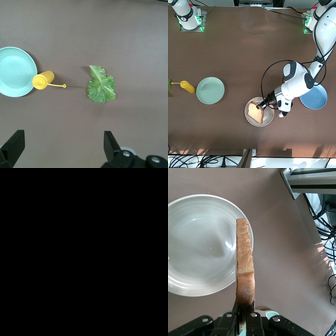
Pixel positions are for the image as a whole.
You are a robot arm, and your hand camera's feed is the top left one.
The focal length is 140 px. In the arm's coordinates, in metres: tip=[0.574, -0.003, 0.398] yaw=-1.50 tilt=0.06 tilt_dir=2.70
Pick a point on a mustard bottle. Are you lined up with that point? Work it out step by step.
Mustard bottle: pixel (43, 80)
Going straight down, the gripper lands at: (73, 82)
Offset right in the picture ≈ -0.088 m
Offset up in the picture ≈ 0.029 m
Picture right, in the arm's axes = (cos(yaw), sin(yaw)) = (cos(-1.50), sin(-1.50)) = (0.071, -0.997)
Picture up, in the arm's axes = (-sin(yaw), cos(yaw)) = (0.997, 0.071)
Move = offset right · picture right + offset up · picture up = -0.088 · (0.071, -0.997) + 0.029 · (0.997, 0.071) = (0.023, 0.090) m
Target = tip + move = (0.574, -0.003) + (0.023, 0.090) = (0.597, 0.087) m
Distance to move = √(0.023² + 0.090²) = 0.093 m
Lined up (within 0.02 m)? 0.093 ≥ 0.02, so no
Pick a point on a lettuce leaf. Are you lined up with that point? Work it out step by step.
Lettuce leaf: pixel (101, 85)
Going straight down, the gripper lands at: (73, 82)
Offset right in the picture ≈ 0.111 m
Offset up in the picture ≈ -0.012 m
Picture right, in the arm's axes = (cos(yaw), sin(yaw)) = (cos(-1.50), sin(-1.50)) = (0.071, -0.997)
Picture up, in the arm's axes = (-sin(yaw), cos(yaw)) = (0.997, 0.071)
Move = offset right · picture right + offset up · picture up = 0.111 · (0.071, -0.997) + (-0.012) · (0.997, 0.071) = (-0.004, -0.112) m
Target = tip + move = (0.574, -0.003) + (-0.004, -0.112) = (0.570, -0.115) m
Distance to move = √((-0.004)² + (-0.112)²) = 0.112 m
Lined up (within 0.02 m)? 0.112 ≥ 0.02, so no
